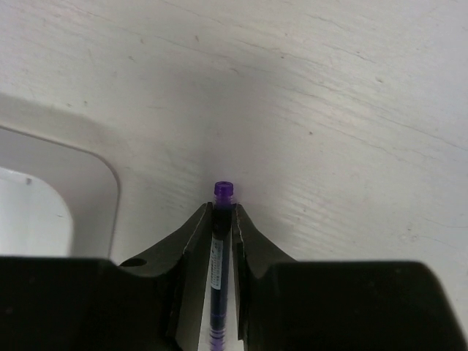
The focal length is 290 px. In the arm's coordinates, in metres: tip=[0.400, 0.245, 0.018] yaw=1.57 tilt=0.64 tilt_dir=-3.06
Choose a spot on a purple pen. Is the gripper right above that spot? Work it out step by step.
Purple pen: pixel (223, 188)
Spot straight below the gripper: (222, 211)
Error right in the picture ≈ 0.001 m
Error up in the picture ≈ 0.014 m
Picture right, in the arm's axes = (cos(yaw), sin(yaw)) = (cos(1.57), sin(1.57)) = (0.001, 1.000)
Picture up, in the arm's axes = (-sin(yaw), cos(yaw)) = (-1.000, 0.001)
Move = error right × picture right + error up × picture up = 0.001 × (0.001, 1.000) + 0.014 × (-1.000, 0.001) = (-0.014, 0.001) m
New position = tip + move = (0.400, 0.245) + (-0.014, 0.001) = (0.386, 0.246) m
Distance to move = √((-0.014)² + 0.001²) = 0.014 m
Lined up (within 0.02 m)? 0.014 < 0.02, so yes
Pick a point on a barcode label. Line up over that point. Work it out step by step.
Barcode label: pixel (216, 244)
Spot straight below the gripper: (222, 211)
Error right in the picture ≈ -0.002 m
Error up in the picture ≈ -0.017 m
Picture right, in the arm's axes = (cos(yaw), sin(yaw)) = (cos(1.57), sin(1.57)) = (0.001, 1.000)
Picture up, in the arm's axes = (-sin(yaw), cos(yaw)) = (-1.000, 0.001)
Move = error right × picture right + error up × picture up = -0.002 × (0.001, 1.000) + (-0.017) × (-1.000, 0.001) = (0.017, -0.002) m
New position = tip + move = (0.400, 0.245) + (0.017, -0.002) = (0.417, 0.243) m
Distance to move = √(0.017² + (-0.002)²) = 0.017 m
Lined up before the move (within 0.02 m)? 0.017 < 0.02, so yes
